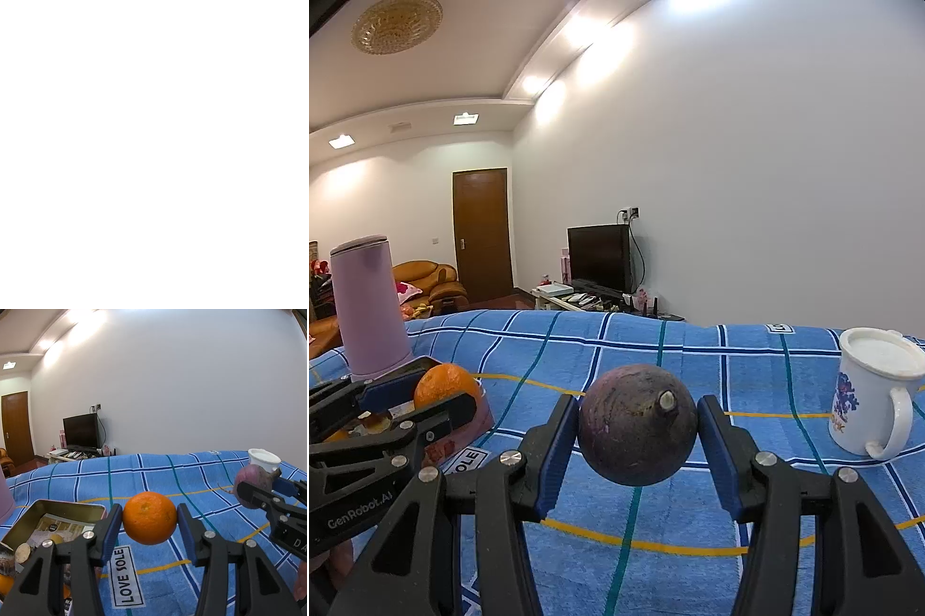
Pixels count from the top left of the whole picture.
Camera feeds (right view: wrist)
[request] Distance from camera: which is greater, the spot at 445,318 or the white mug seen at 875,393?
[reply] The spot at 445,318
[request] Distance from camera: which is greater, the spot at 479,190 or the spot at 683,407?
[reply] The spot at 479,190
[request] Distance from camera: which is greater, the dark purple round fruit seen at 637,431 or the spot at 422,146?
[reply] The spot at 422,146
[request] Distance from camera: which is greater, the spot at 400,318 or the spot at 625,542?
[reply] The spot at 400,318
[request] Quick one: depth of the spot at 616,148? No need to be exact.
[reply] 74 in
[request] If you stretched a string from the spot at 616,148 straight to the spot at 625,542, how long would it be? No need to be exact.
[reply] 86 in
